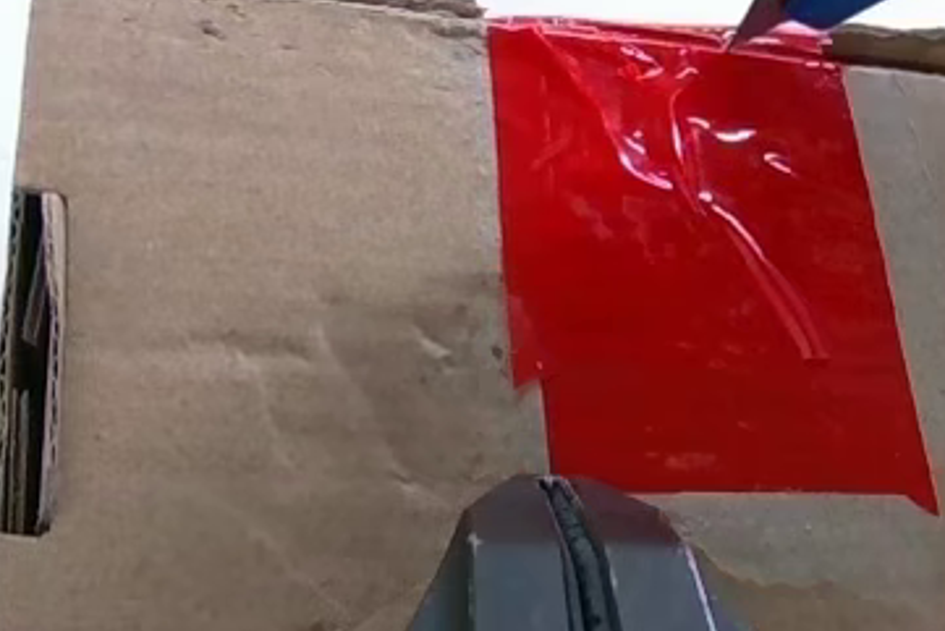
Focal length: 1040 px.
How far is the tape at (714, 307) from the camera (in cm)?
12.6
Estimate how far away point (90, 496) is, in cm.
9.7
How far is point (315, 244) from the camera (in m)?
0.11
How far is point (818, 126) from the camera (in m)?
0.13
